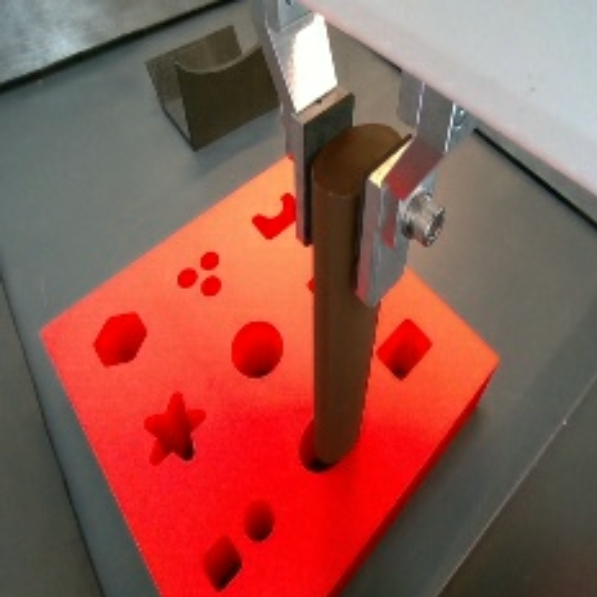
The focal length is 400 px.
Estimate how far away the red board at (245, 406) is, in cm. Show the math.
True size ~ 23.3 cm
Edges: (116, 277), (376, 537)
Size in pixels = sqrt((376 - 116)**2 + (537 - 277)**2) = 368 px
Distance = focal length * true size / size in pixels = 400 * 23.3 / 368 = 25.3 cm
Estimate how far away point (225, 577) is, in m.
0.242
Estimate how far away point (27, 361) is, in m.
0.327
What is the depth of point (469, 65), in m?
0.071
